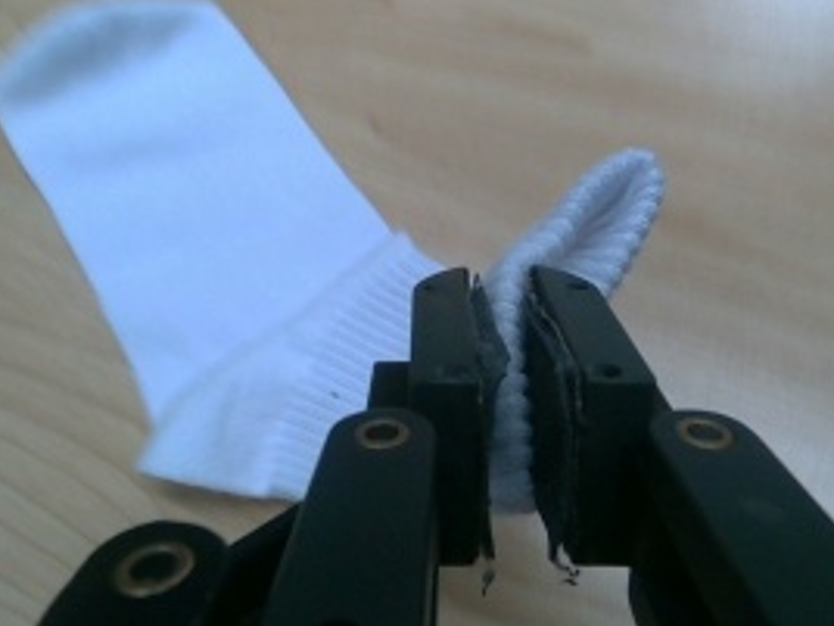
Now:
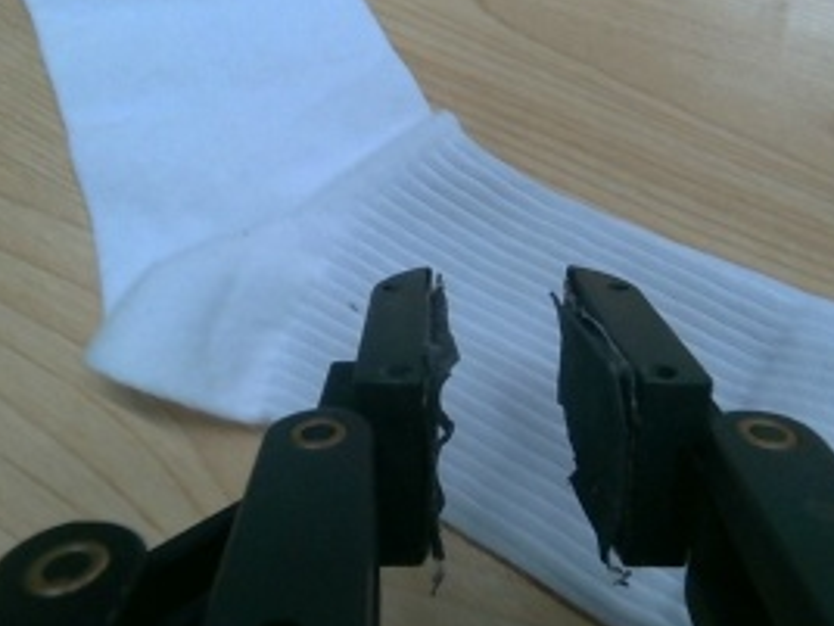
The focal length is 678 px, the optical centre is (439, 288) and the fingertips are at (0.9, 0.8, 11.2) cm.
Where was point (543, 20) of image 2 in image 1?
[429, 139]
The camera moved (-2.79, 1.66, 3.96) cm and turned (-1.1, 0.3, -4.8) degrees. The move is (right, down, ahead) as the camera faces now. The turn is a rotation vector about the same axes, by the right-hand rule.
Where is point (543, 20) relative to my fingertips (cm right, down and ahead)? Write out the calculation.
Match in image 1: (429, 139)
Lens distortion: small
Without the rotation = (429, 139) rotated by (1.1, -0.3, 4.8) degrees = (439, 125)
Parallax in y = 125 − 20 = 105 px
Pixels from centre = 125 − 288 = -163 px
Depth = (focal length × move down − pixels from centre × move ahead) / parallax = (678 × 1.66 − (-163) × 3.96) / 105 = (1125.48 − (-645.48)) / 105 = 1770.96 / 105 = 16.9 cm
Right of the camera = (x − centre x) × depth / focal length = (543 − 439) × 16.9 / 678 = 2.6 cm
Down from the camera = (y − centre y) × depth / focal length = (20 − 288) × 16.9 / 678 = -6.7 cm
From the fingertips = (right, down, depth) − fingertips = (2.6, -6.7, 16.9) − (0.9, 0.8, 11.2) = (1.7, -7.5, 5.7) cm
Would closing now pinch that exact spot? no
